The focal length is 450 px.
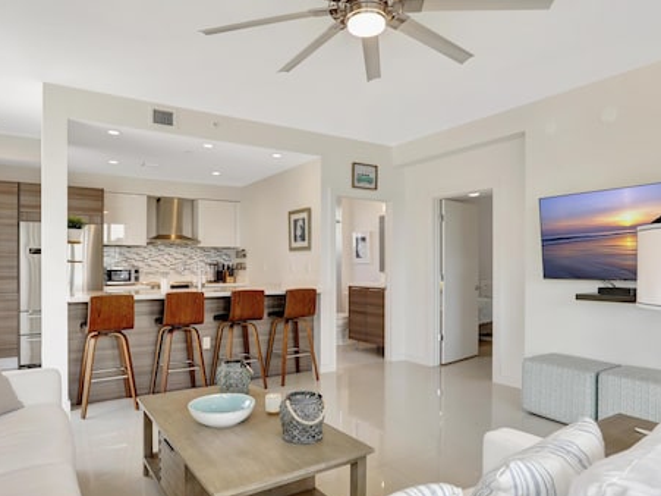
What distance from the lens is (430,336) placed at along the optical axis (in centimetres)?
541

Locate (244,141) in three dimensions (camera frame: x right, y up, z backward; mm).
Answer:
(-870, 1060, -4584)

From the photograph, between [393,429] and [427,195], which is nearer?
[393,429]

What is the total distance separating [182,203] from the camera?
677 cm

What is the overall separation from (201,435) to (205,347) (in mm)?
2646

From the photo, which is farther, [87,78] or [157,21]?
[87,78]

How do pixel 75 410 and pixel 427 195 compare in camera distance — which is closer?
pixel 75 410

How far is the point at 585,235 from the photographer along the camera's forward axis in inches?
143

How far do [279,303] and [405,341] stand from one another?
177 centimetres

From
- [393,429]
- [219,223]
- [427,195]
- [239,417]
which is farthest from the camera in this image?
[219,223]

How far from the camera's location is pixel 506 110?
4310 millimetres

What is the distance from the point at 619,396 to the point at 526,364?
0.68 metres

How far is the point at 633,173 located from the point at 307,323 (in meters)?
3.17

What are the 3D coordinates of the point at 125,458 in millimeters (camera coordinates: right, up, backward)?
(-1260, -1293, -2707)

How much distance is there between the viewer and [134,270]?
6.67 m

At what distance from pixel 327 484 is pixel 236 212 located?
5.50 meters

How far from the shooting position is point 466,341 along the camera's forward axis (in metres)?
5.78

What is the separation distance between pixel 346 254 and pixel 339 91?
13.4ft

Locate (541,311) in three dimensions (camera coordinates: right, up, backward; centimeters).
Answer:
(186, -57, -402)

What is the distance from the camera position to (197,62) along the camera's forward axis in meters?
3.27

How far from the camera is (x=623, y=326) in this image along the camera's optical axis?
3478 mm

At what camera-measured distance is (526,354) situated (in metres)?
4.11

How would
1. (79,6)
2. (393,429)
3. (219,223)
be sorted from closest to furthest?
(79,6) < (393,429) < (219,223)
